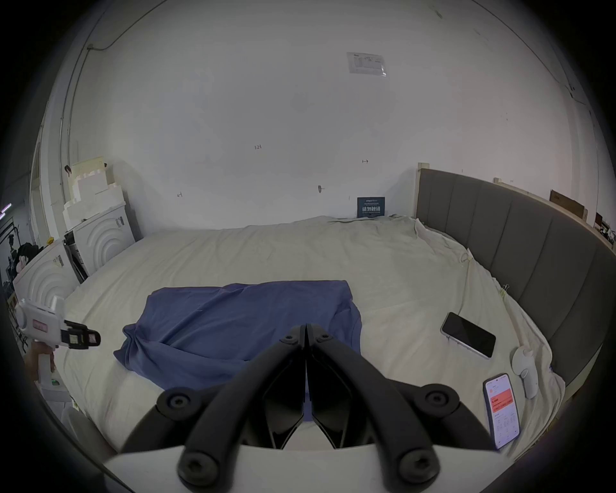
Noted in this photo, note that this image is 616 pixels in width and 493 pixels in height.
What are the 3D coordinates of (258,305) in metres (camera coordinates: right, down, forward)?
(-0.128, 0.148, 0.437)

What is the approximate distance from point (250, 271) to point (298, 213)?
23.26 inches

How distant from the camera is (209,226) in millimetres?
1150

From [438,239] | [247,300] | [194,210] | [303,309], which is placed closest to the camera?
[303,309]

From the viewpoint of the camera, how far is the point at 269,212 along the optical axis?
109.5 centimetres

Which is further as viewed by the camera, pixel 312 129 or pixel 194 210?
pixel 194 210

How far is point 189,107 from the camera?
0.778 meters

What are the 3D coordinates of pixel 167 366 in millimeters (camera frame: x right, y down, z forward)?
(-311, 263, 264)

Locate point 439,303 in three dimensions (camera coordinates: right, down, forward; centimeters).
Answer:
(33.2, 14.3, 37.3)

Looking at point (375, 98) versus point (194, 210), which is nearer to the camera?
point (375, 98)

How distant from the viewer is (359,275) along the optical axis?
1.716 ft

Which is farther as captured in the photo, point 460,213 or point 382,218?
point 382,218

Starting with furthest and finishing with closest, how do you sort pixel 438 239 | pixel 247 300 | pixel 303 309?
1. pixel 438 239
2. pixel 247 300
3. pixel 303 309

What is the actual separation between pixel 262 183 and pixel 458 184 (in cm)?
100.8

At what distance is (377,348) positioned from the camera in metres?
0.312

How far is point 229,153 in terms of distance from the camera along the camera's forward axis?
3.077 feet

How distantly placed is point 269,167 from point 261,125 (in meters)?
0.253

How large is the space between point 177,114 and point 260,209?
91.9cm

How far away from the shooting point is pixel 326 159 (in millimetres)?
948

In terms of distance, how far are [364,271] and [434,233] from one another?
1.381ft

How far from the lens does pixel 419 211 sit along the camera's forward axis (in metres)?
0.885

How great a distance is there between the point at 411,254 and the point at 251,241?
2.256ft

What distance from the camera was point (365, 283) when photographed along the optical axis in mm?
489
